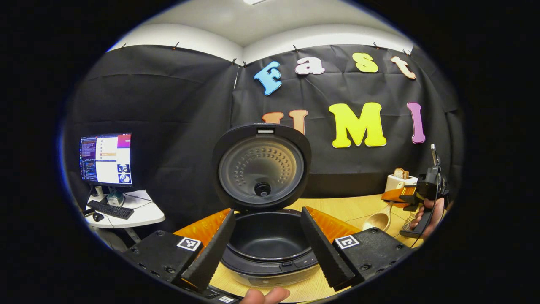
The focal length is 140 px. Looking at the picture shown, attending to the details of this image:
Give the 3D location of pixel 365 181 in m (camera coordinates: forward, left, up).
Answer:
(0.601, -0.553, -0.178)

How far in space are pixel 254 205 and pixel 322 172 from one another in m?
0.527

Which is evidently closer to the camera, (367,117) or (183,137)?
(367,117)

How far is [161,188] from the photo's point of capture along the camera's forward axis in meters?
0.637

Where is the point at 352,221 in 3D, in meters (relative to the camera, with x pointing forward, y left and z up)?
(0.397, -0.338, -0.309)

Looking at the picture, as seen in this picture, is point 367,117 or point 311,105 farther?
point 311,105

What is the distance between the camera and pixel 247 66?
0.980m

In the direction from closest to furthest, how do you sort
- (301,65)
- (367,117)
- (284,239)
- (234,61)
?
(284,239) < (367,117) < (301,65) < (234,61)

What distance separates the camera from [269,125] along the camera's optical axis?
9.21 inches

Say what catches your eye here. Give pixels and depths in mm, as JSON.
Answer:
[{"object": "open rice cooker", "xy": [270, 237], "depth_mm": 306}]

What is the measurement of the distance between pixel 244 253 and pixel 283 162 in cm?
22.0

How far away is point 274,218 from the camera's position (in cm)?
31.1

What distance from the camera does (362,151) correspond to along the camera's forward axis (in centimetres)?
60.3

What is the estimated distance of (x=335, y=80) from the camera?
645mm

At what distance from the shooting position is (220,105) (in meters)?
0.933

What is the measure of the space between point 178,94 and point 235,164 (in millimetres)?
829

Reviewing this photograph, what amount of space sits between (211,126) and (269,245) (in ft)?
2.958

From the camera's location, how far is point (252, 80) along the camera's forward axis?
3.147 feet
